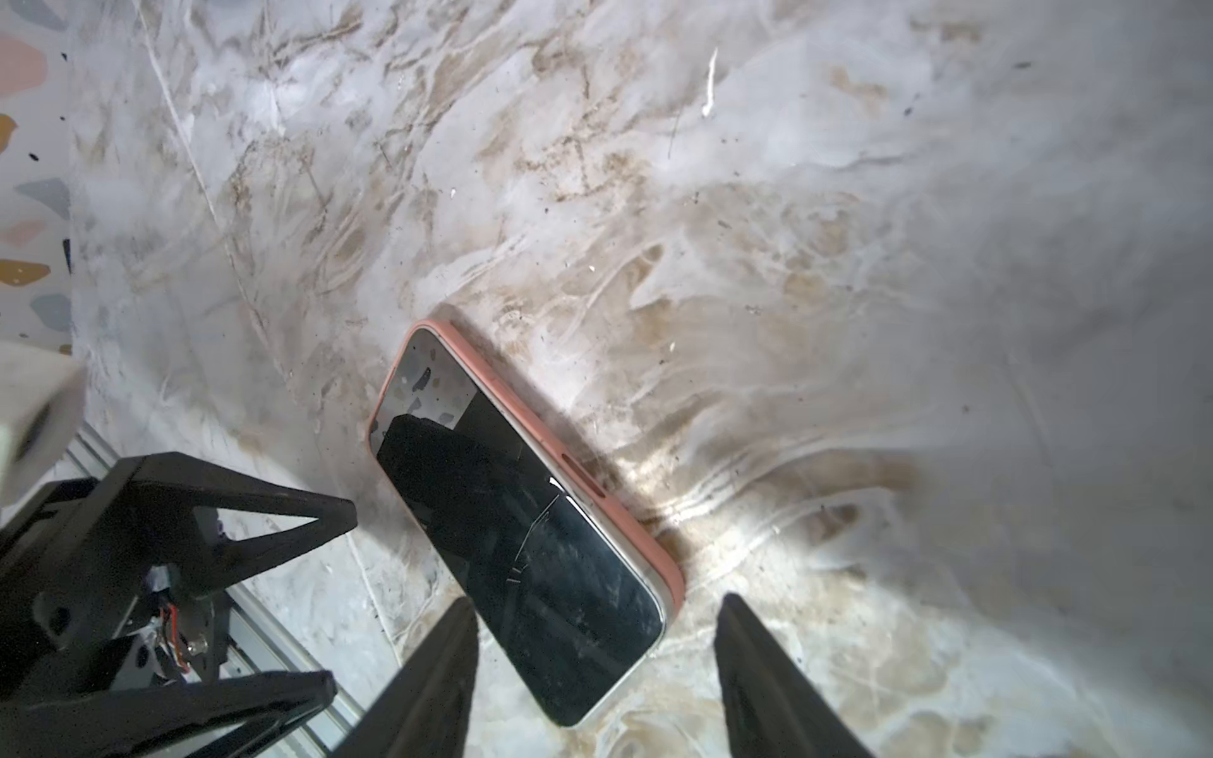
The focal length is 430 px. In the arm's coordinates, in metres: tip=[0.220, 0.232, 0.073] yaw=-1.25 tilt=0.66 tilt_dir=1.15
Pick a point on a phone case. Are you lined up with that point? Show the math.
Phone case: at (608, 503)
Spot straight below the gripper: (679, 527)
Gap right in the picture ≈ -0.025 m
Gap up in the picture ≈ 0.005 m
Picture right, in the arm's axes = (cos(yaw), sin(yaw)) = (cos(-1.25), sin(-1.25)) = (0.315, -0.949)
Picture up, in the arm's axes = (-sin(yaw), cos(yaw)) = (0.949, 0.315)
Move = gap right × picture right + gap up × picture up = -0.025 × (0.315, -0.949) + 0.005 × (0.949, 0.315) = (-0.003, 0.025) m
Goal = tip + move = (0.220, 0.232) + (-0.003, 0.025) = (0.217, 0.257) m
Distance to move = √((-0.003)² + 0.025²) = 0.025 m
Lined up (within 0.02 m)? 0.025 ≥ 0.02, so no
